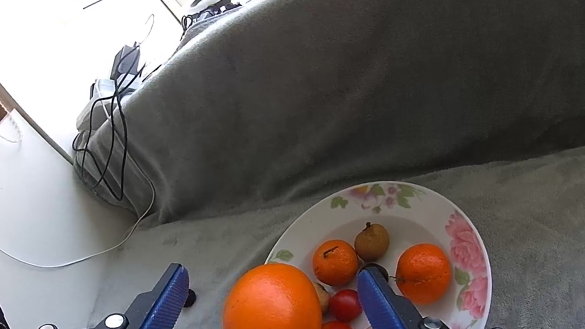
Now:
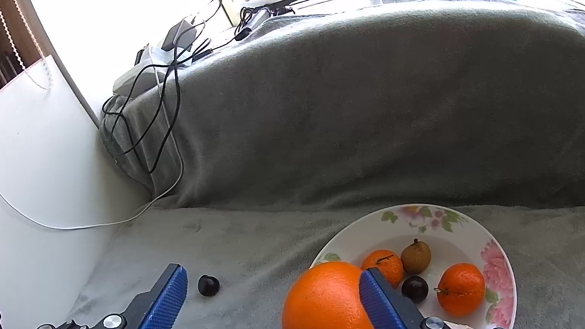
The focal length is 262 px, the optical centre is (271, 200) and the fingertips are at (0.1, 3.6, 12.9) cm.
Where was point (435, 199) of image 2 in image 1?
[394, 172]
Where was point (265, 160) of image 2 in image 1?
[219, 165]
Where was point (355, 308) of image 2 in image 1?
[287, 308]
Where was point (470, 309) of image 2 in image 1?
[434, 296]
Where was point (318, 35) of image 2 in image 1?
[221, 35]
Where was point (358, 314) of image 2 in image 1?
[292, 315]
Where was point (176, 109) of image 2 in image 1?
[125, 136]
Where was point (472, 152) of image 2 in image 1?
[422, 113]
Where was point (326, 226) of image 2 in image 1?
[284, 221]
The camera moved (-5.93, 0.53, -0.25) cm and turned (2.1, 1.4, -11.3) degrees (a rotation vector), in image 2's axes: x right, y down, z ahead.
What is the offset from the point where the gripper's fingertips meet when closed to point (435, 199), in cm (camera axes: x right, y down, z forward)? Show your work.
Match in image 1: (394, 172)
Lens distortion: too large to triangulate
Depth ≈ 24.8 cm
Right of the camera ≈ 18.1 cm
Down from the camera ≈ -0.1 cm
From the fingertips = (right, down, depth) − fingertips = (18.1, -0.1, 24.8) − (0.1, 3.6, 12.9) = (18.0, -3.7, 11.9) cm
If I closed now, would that point be between the fingertips? no
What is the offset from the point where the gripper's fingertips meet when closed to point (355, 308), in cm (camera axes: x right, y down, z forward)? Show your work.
Match in image 1: (287, 308)
Lens distortion: too large to triangulate
Depth ≈ 13.5 cm
Right of the camera ≈ 4.8 cm
Down from the camera ≈ 6.2 cm
From the fingertips = (right, down, depth) − fingertips = (4.8, 6.2, 13.5) − (0.1, 3.6, 12.9) = (4.7, 2.6, 0.6) cm
If I closed now, would that point be between the fingertips? no
